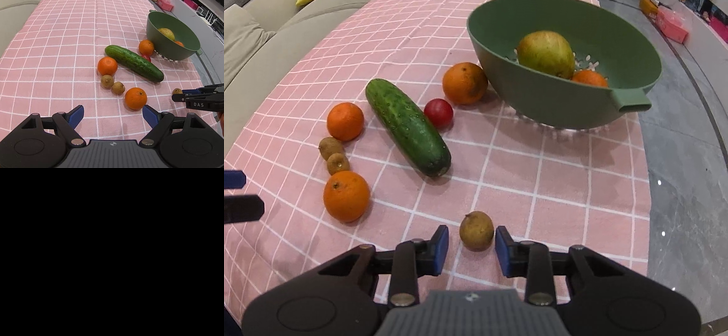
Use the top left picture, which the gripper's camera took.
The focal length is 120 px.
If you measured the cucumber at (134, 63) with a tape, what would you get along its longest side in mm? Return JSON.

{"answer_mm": 158}

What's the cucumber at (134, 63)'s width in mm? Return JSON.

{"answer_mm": 40}

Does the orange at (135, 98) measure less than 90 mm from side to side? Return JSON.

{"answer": true}

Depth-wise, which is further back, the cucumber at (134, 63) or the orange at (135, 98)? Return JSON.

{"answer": "cucumber"}

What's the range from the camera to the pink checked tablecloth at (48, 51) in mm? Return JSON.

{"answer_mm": 283}

